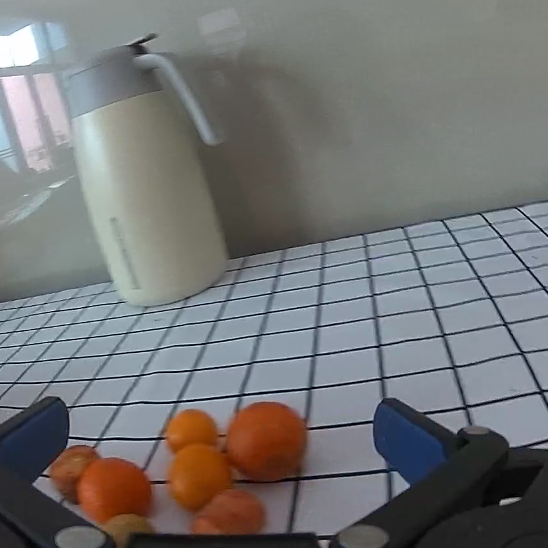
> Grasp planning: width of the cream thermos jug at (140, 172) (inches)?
From the image, the width of the cream thermos jug at (140, 172) is estimated at 5.0 inches.
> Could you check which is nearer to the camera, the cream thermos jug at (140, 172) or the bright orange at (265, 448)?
Of the cream thermos jug at (140, 172) and the bright orange at (265, 448), nearest the camera position is the bright orange.
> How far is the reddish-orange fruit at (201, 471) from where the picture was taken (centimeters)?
The z-distance from the camera to the reddish-orange fruit at (201, 471) is 22.3 centimeters.
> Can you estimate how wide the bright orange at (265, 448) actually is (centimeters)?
The real width of the bright orange at (265, 448) is roughly 3.9 centimeters.
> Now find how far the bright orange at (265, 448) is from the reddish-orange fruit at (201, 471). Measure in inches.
The distance of the reddish-orange fruit at (201, 471) from the bright orange at (265, 448) is about 1.3 inches.
